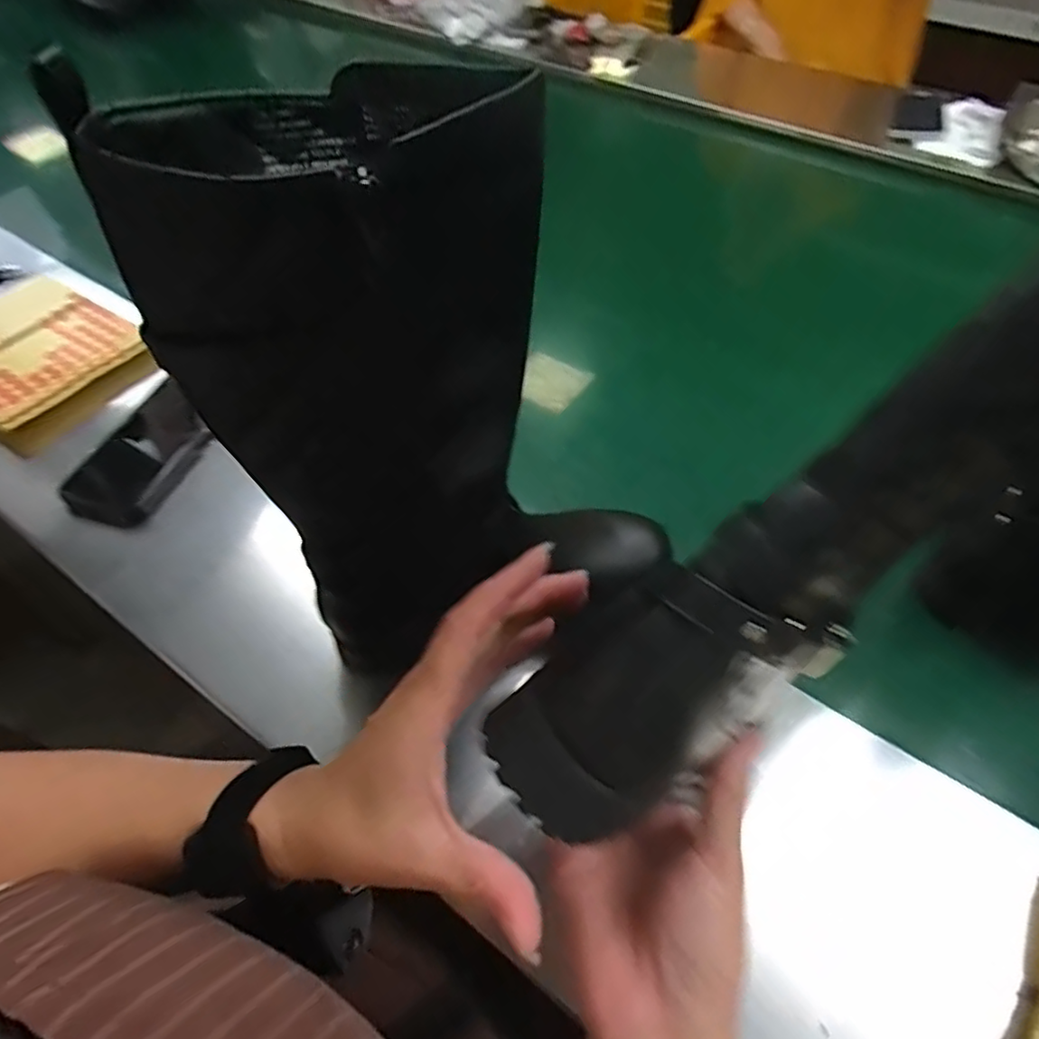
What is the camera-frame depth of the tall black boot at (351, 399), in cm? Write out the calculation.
Edges: (182, 96), (404, 671)
Physical size parallel to the image plane ≈ 36.2 cm
Size in the image = √((404 − 182)² + (671 − 96)²) = 616 px
Focal length ≈ 640 px
Depth = focal length × physical size / size in the image = 640 × 36.2 / 616 = 37.6 cm
